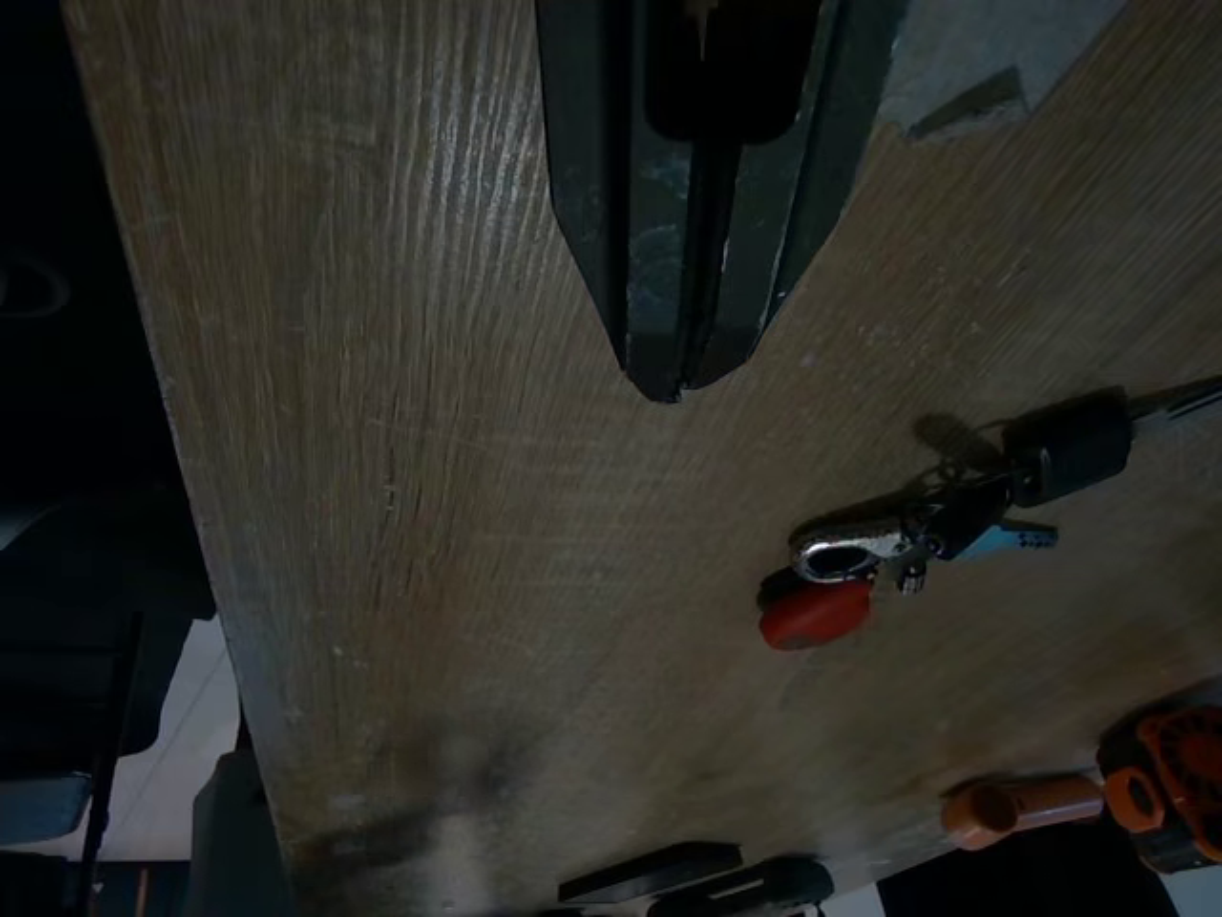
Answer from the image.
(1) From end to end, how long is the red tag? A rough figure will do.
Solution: 4 centimetres
